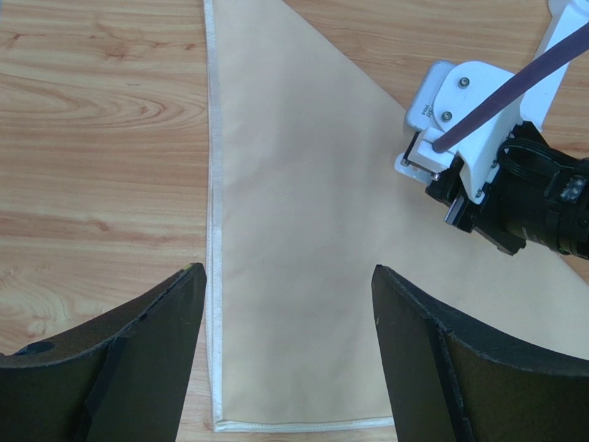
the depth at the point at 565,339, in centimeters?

I'd say 39.0 cm.

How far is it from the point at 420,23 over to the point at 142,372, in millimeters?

445 mm or so.

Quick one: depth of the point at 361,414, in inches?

Somewhere near 14.1 in.

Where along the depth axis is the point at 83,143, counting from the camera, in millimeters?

Estimated at 362 mm.

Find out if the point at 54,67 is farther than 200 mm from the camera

Yes

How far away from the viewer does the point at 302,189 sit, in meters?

Depth: 0.379 m.

